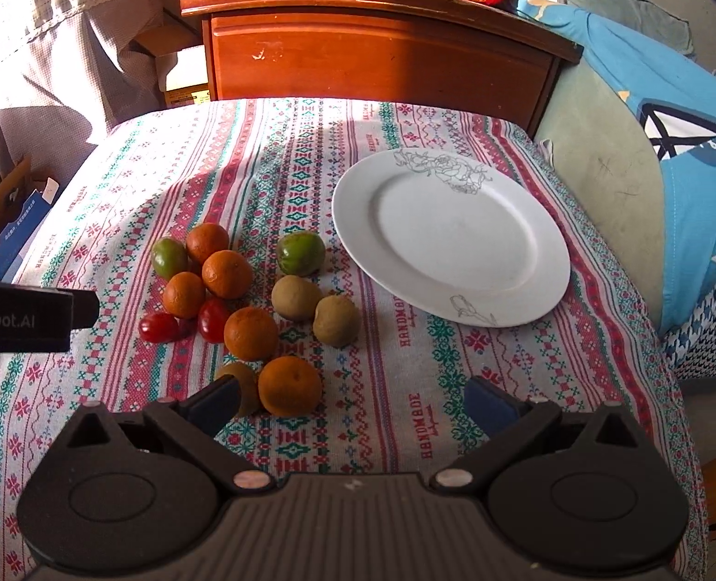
Query: I'd like the distance from the camera to pixel (x=604, y=378). Use centimetres. A rough figure will do. Number only.
Result: 20
Query: Distance of pixel (x=262, y=401) from the lens (centimetres)? A rough figure will do. Number only.
Result: 16
Query: Need depth of pixel (x=609, y=431) from the camera. Use centimetres. A rough figure will do. Number only.
Result: 7
Query: Find which of pixel (x=207, y=67) and pixel (x=403, y=327) lies farther from the camera.
Result: pixel (x=207, y=67)
